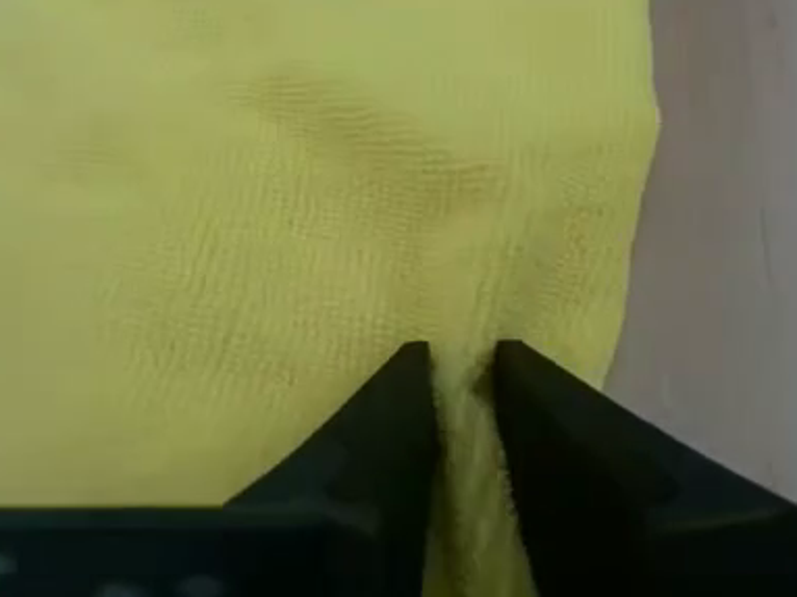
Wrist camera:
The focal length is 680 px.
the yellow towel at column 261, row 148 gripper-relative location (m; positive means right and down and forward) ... [-0.03, -0.03, +0.02]
